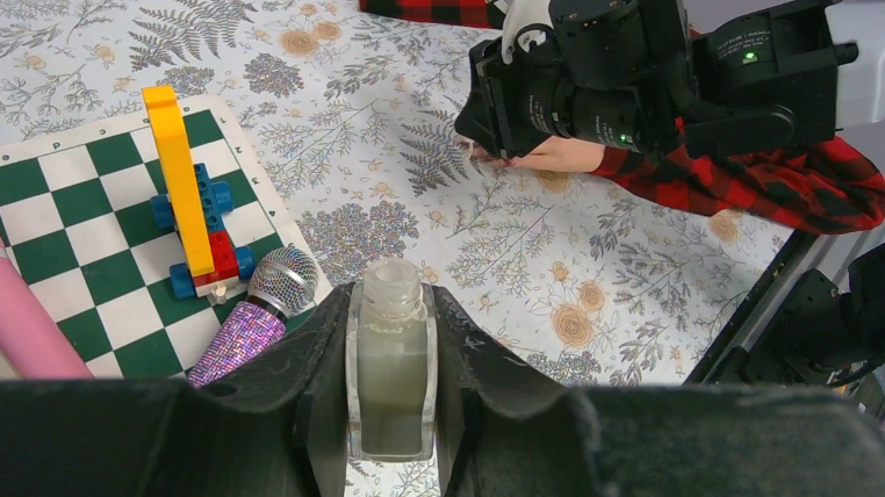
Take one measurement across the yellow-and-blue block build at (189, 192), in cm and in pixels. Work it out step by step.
Actual size: about 6.1 cm
Edge pixels: (150, 204), (226, 183)
Size in the image = sqrt((226 - 150)^2 + (204 - 183)^2) = 79 px
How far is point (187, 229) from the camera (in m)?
0.316
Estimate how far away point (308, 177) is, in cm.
47.1
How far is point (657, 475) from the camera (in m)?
0.030
